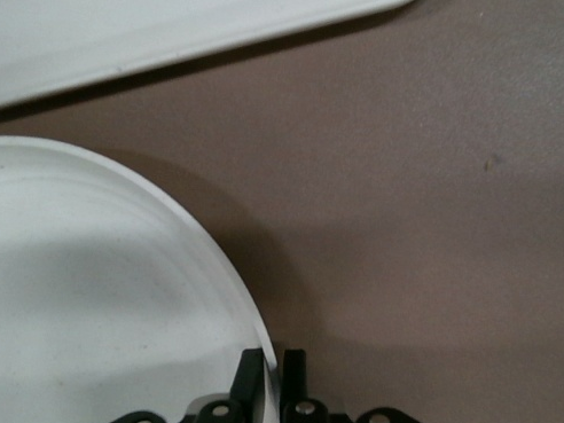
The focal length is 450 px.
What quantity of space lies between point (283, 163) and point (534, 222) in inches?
3.66

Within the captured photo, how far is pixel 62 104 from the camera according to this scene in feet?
0.59

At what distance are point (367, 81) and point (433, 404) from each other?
0.404ft

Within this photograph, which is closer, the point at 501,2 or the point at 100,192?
the point at 501,2

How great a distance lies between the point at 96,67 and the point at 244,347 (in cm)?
12.1

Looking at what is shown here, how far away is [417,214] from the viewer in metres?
0.16

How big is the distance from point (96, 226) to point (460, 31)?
15.4 cm

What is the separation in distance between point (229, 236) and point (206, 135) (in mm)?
39

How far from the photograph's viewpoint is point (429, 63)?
155 mm

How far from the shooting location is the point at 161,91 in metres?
0.17

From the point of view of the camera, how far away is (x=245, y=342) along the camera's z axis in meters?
0.17

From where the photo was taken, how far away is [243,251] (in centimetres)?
17.2

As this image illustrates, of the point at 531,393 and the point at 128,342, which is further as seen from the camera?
the point at 128,342

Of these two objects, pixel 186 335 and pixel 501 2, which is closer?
pixel 501 2

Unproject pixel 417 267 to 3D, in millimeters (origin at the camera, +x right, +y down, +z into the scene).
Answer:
(50, 21, 162)

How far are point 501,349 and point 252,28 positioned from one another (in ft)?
0.49

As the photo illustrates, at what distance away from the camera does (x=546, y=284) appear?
155mm

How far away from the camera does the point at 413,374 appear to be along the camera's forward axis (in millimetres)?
165

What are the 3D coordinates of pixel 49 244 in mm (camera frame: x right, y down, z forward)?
(-93, 13, 182)

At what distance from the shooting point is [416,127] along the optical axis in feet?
0.52

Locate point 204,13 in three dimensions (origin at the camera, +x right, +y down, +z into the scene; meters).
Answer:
(-0.028, -0.073, 0.163)
